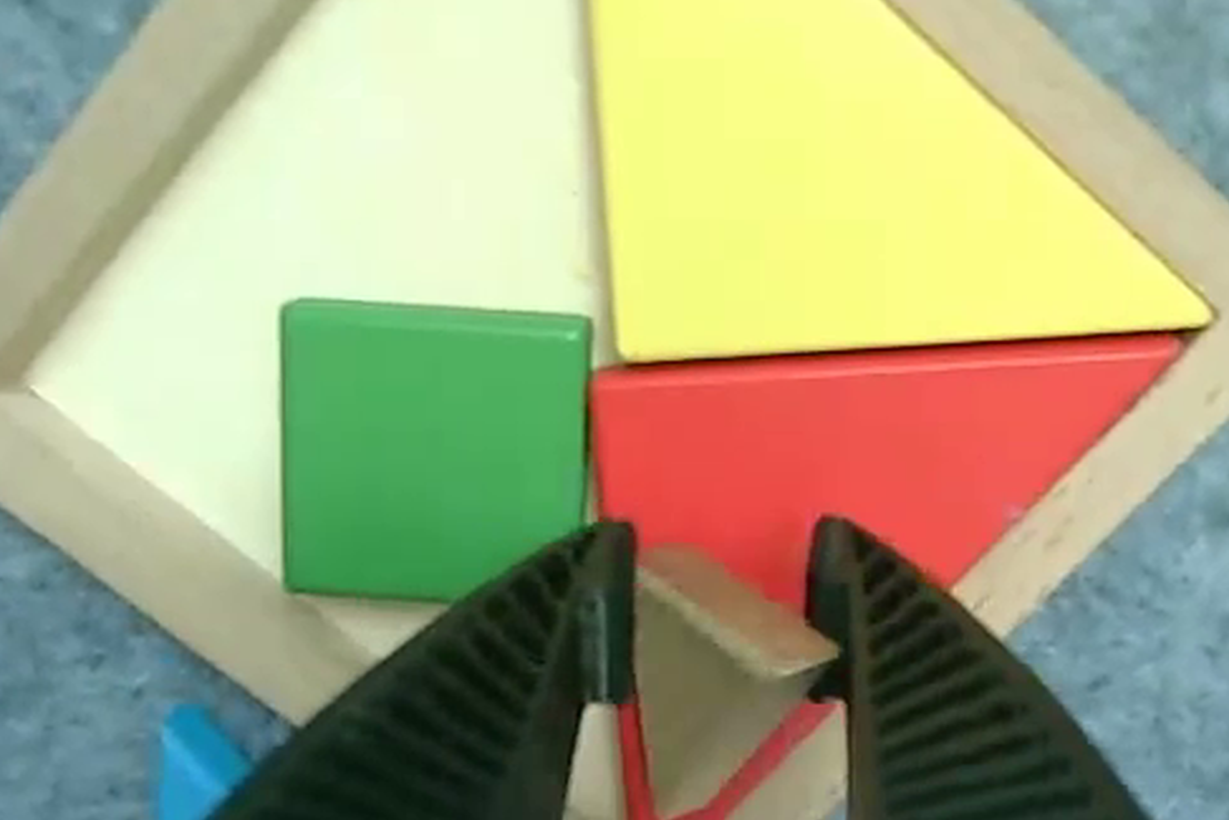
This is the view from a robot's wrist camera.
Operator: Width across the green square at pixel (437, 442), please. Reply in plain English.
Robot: Maybe 3.5 centimetres.
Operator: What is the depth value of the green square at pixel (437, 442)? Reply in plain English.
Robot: Estimated at 13.3 centimetres.
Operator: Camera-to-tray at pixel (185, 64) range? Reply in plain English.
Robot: Looks like 12.7 centimetres.
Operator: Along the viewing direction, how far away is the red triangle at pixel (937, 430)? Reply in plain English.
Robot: The red triangle at pixel (937, 430) sits about 13.1 centimetres away.
